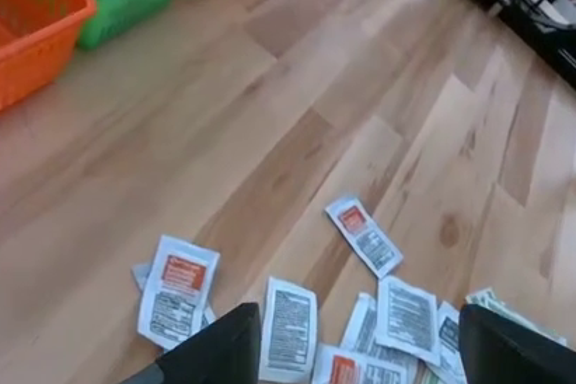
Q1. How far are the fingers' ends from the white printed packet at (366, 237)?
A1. The gap is 22.3 cm.

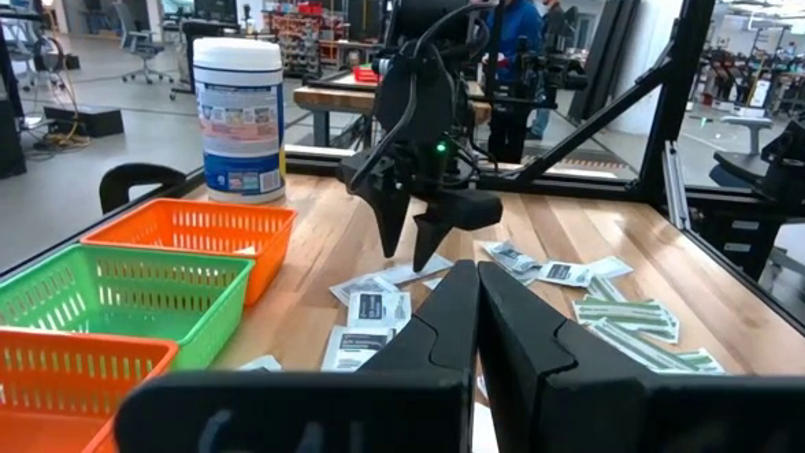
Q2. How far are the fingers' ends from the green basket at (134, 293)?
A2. The gap is 38.1 cm.

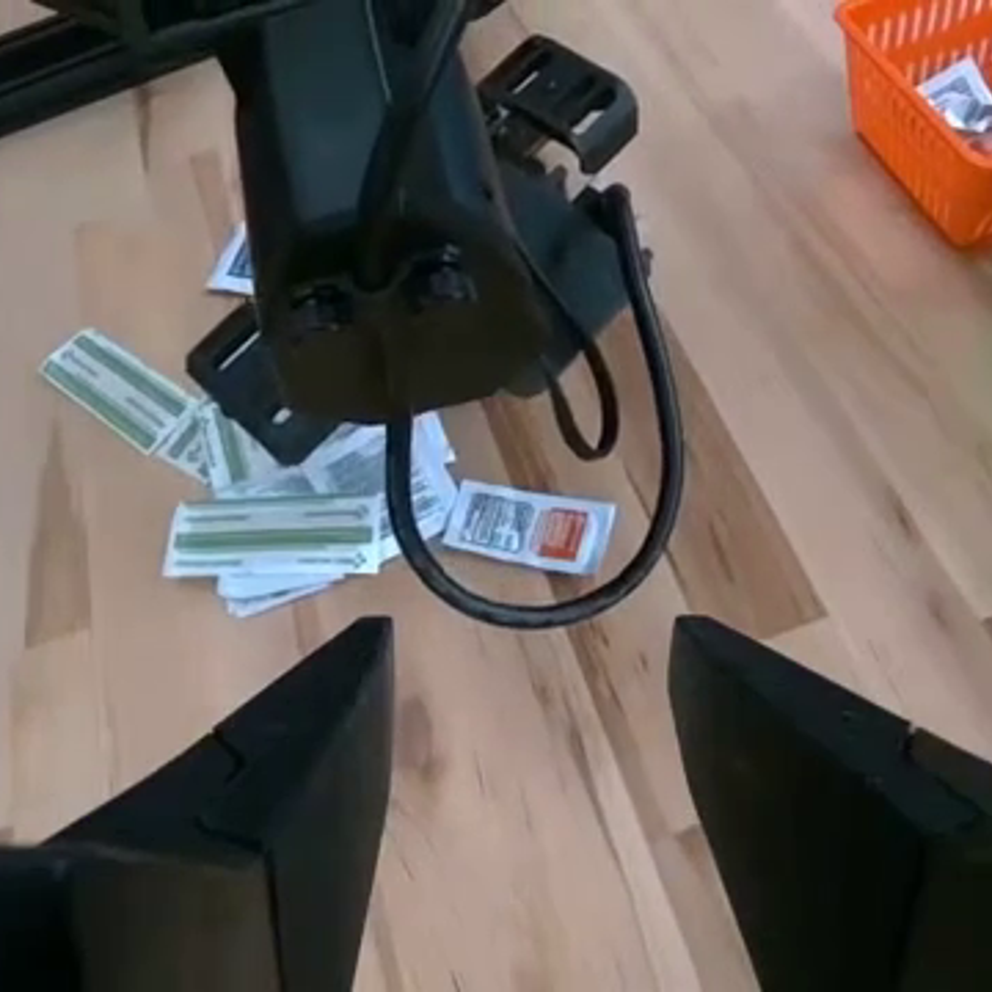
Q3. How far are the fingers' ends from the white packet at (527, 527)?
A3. The gap is 23.9 cm.

